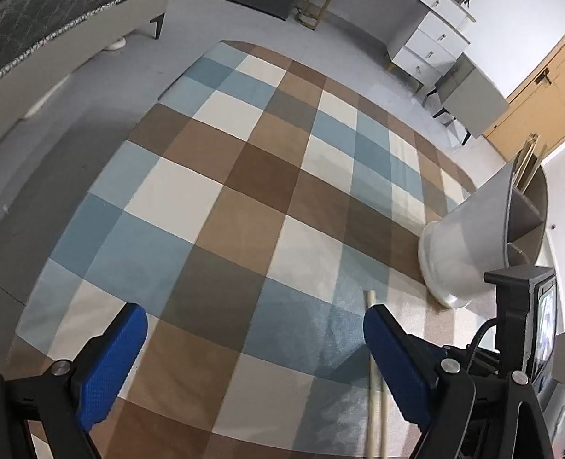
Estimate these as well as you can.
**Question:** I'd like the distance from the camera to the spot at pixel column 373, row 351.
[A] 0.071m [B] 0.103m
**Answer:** B

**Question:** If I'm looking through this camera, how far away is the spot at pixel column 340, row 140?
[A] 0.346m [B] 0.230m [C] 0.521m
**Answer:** A

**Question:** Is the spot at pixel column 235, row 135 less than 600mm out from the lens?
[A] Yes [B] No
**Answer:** A

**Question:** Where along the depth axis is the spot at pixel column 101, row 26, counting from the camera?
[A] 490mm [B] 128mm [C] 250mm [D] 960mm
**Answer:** A

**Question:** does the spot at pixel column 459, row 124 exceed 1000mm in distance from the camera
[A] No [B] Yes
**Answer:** B

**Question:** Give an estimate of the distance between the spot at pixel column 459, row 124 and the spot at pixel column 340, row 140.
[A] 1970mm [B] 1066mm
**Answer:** A

